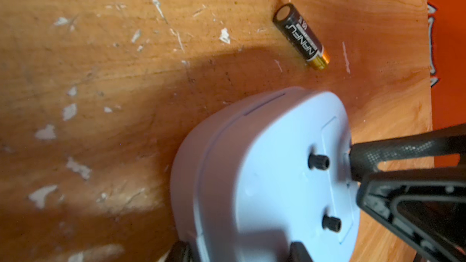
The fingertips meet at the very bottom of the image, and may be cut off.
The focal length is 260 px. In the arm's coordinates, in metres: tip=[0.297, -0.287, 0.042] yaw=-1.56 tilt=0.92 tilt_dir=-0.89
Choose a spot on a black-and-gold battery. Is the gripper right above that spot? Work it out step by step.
Black-and-gold battery: pixel (288, 21)
Where the gripper would land: (246, 255)
Error right in the image ≈ 0.048 m
Error up in the image ≈ 0.099 m
Image right, in the arm's axes = (cos(yaw), sin(yaw)) = (cos(-1.56), sin(-1.56)) = (0.011, -1.000)
Image up, in the arm's axes = (-sin(yaw), cos(yaw)) = (1.000, 0.011)
Move = error right · image right + error up · image up = 0.048 · (0.011, -1.000) + 0.099 · (1.000, 0.011) = (0.100, -0.047) m
Goal = tip + move = (0.297, -0.287) + (0.100, -0.047) = (0.397, -0.334) m
Distance to move = √(0.100² + (-0.047)²) = 0.110 m
Lined up (within 0.02 m)? 0.110 ≥ 0.02, so no
